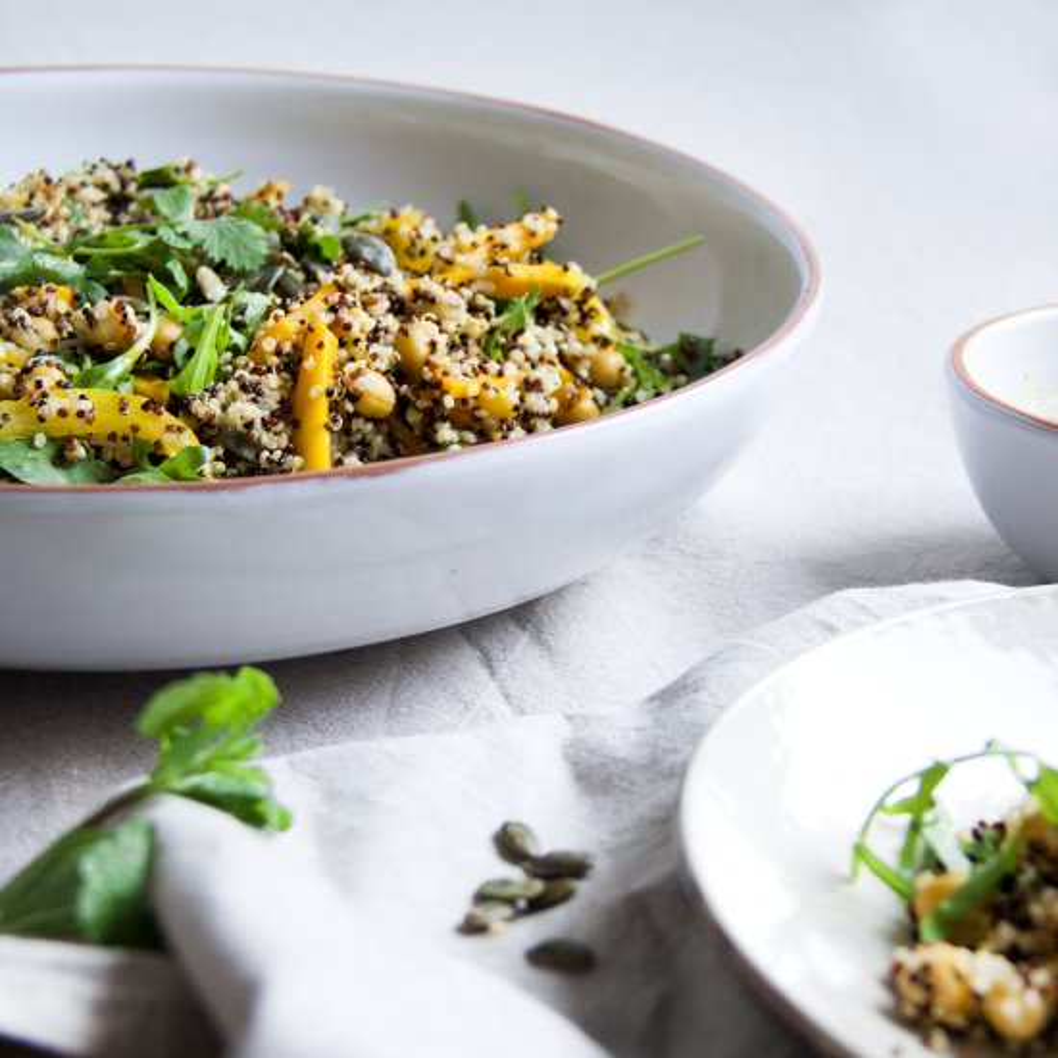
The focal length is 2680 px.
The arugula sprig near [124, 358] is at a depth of 26.0 inches.
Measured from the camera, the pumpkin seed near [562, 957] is 20.5 inches away.
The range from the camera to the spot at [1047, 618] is 24.1 inches.
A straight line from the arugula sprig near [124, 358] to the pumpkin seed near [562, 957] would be 8.5 inches long.
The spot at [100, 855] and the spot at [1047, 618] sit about 9.1 inches from each other.
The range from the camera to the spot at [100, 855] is 19.6 inches.
